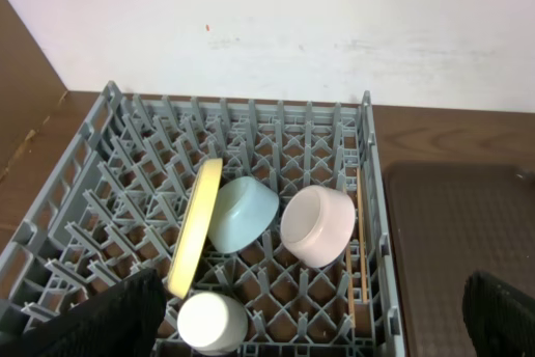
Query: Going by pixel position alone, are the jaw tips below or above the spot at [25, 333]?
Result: In the image, the jaw tips are above the spot at [25, 333].
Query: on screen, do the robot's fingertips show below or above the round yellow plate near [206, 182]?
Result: In the image, the robot's fingertips are below the round yellow plate near [206, 182].
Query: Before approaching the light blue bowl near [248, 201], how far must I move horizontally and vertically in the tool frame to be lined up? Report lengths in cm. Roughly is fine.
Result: The in-plane displacement from the gripper axis to the light blue bowl near [248, 201] amounts to 8 cm to the left and 16 cm down.
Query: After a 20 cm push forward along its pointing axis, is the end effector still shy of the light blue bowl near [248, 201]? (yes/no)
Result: Yes
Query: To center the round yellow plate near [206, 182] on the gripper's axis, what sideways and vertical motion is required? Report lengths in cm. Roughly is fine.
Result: Go 12 cm to the left and 11 cm down.
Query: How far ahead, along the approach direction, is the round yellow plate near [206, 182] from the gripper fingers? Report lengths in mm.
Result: That'd be 268 mm.
